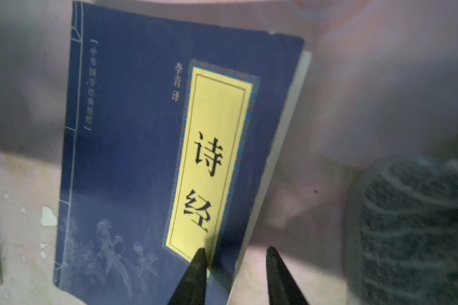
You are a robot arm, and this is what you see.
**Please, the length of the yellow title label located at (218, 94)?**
9cm

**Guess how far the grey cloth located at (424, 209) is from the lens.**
8cm

